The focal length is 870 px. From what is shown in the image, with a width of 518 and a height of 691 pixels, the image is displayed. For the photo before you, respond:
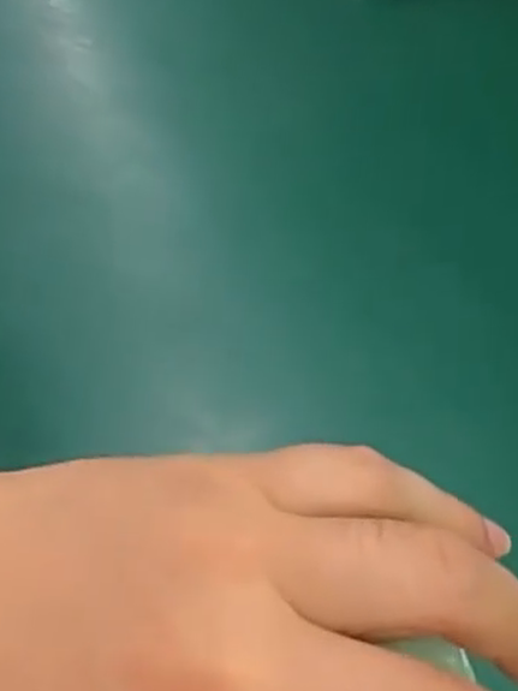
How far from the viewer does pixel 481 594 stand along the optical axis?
0.515 feet

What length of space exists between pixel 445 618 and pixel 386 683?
0.67 inches

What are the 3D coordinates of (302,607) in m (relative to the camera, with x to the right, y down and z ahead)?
(0.008, 0.046, 0.152)

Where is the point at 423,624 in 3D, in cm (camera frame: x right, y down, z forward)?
(3.0, 5.1, 15.6)

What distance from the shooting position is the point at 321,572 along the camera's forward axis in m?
0.155

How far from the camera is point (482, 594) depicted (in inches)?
6.19

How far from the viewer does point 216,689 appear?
0.135 m

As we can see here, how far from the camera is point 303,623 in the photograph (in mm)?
150

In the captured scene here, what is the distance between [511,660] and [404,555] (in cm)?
3.8

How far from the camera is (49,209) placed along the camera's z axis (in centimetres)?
84.1

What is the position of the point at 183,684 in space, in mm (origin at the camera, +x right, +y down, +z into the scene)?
(-11, 52, 133)

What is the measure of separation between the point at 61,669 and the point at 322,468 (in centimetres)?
6.2

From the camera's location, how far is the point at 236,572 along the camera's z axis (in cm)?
15.1

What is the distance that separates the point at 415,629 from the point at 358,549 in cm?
1.8

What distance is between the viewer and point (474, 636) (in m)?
0.160

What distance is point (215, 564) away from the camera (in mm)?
151
